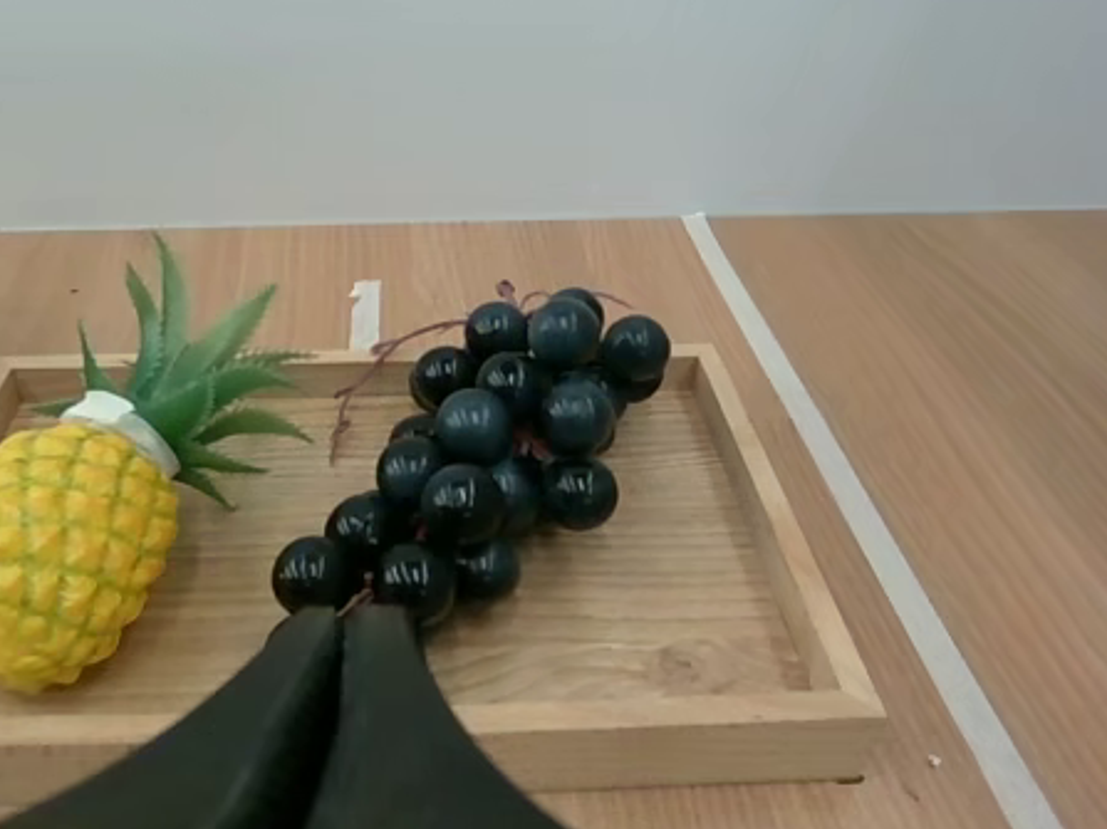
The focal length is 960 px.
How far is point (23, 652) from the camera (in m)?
0.222
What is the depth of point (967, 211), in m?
0.502
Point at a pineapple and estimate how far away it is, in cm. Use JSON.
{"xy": [45, 550], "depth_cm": 21.9}
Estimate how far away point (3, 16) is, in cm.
41.5
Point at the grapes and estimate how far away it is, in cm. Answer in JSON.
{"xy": [484, 456], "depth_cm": 26.2}
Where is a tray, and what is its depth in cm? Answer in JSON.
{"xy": [652, 746], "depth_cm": 22.7}
